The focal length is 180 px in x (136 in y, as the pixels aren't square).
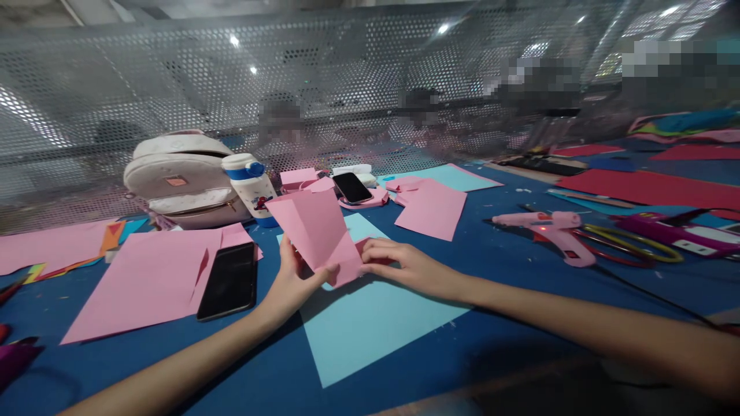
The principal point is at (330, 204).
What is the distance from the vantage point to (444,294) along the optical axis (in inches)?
8.05

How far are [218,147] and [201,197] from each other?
0.147 meters

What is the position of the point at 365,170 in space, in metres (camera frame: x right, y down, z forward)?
(0.112, -0.144, 0.569)

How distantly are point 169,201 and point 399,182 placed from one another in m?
0.541

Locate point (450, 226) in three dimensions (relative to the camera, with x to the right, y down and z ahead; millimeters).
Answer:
(253, 59, 375)

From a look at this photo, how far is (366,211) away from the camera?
1.511 ft

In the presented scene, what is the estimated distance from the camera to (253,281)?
30.3cm

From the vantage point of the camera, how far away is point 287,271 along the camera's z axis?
24.6cm

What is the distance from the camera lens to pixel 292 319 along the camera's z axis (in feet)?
0.792

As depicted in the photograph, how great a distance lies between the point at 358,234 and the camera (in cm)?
37.5

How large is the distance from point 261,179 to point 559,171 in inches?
36.87

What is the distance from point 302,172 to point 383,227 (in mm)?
319

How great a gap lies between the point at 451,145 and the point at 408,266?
2.726ft

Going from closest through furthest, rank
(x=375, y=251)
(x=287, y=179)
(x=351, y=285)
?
(x=375, y=251)
(x=351, y=285)
(x=287, y=179)

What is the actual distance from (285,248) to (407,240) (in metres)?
0.230

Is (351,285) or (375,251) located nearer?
(375,251)

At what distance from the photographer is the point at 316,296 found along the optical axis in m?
0.267

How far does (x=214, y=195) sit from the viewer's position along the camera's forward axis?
15.28 inches

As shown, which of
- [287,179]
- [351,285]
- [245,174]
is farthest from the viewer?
[287,179]

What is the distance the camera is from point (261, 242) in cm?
41.0

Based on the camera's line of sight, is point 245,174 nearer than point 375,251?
No

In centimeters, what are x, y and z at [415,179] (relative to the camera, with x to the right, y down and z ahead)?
(24.0, -9.4, 50.0)

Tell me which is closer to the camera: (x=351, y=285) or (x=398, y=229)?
(x=351, y=285)
